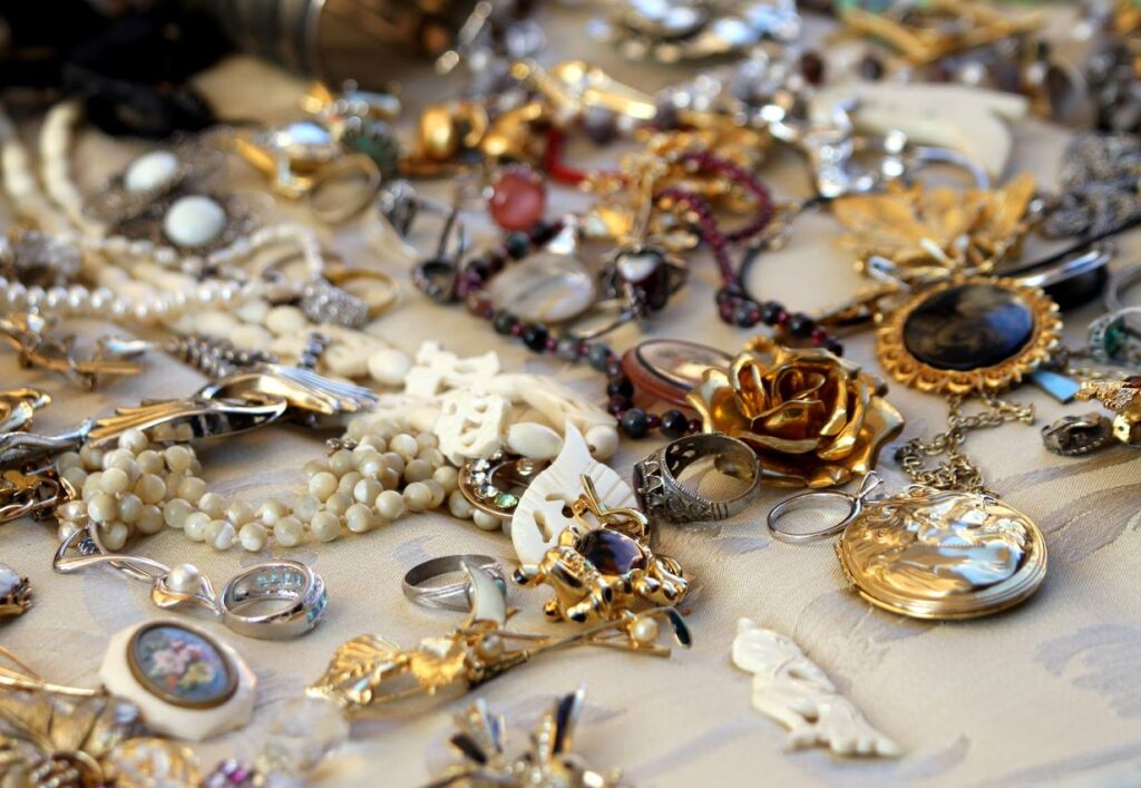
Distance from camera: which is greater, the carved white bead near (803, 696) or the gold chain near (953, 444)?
the gold chain
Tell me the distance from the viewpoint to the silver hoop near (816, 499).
approximately 13.0 inches
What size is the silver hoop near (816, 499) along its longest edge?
approximately 0.9 inches
